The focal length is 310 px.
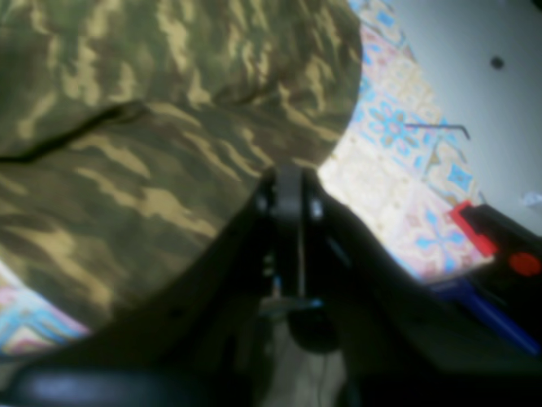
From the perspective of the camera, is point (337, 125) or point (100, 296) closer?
point (100, 296)

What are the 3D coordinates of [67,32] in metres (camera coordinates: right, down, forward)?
(-0.165, -0.139, 0.263)

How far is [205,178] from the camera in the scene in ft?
0.79

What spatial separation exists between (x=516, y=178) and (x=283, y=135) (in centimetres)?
27.4

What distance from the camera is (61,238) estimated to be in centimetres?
20.0

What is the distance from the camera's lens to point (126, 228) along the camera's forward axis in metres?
0.21

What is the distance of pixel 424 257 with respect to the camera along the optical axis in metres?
0.26

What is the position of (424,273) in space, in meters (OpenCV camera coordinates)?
(0.130, 0.059, 0.253)

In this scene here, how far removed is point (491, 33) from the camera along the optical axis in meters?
0.45

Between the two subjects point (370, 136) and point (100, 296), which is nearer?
point (100, 296)

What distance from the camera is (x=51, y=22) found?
0.26 m

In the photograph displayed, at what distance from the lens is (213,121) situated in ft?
0.86

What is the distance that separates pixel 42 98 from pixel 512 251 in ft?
1.33

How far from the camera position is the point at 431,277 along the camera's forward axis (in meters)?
0.25

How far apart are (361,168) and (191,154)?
0.15 m

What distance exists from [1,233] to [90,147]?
2.93 inches

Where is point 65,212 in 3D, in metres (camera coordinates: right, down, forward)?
(-0.130, 0.006, 0.207)

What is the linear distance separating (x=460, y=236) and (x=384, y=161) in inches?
3.94

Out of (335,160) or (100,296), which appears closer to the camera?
(100,296)

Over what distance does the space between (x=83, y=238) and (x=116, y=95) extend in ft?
0.38

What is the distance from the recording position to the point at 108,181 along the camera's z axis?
222mm
